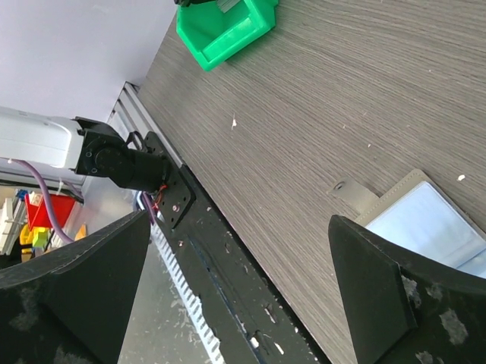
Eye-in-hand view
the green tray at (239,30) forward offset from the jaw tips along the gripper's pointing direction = 32 centimeters.
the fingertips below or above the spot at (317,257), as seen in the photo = Above.
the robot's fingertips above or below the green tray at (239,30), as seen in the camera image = Below.
